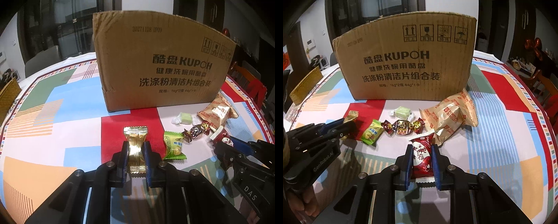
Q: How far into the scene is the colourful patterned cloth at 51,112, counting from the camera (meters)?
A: about 0.180 meters
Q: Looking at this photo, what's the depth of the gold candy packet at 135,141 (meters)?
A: about 0.122 meters
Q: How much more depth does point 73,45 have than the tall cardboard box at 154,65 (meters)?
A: about 0.855 meters
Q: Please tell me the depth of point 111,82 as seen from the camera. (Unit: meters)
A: about 0.131 meters
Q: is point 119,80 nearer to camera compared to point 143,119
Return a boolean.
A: true
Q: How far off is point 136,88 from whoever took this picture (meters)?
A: about 0.145 meters
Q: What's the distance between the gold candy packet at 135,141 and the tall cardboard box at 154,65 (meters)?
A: about 0.096 meters
